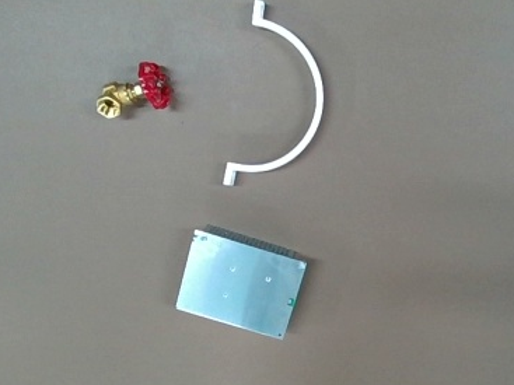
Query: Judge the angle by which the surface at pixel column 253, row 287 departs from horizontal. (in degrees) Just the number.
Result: 0
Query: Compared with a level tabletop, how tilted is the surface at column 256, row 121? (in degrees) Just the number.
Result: 0
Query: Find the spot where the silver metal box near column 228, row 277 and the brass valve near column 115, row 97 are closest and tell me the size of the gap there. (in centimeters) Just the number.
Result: 14.9
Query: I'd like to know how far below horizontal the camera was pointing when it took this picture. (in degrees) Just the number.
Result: 79
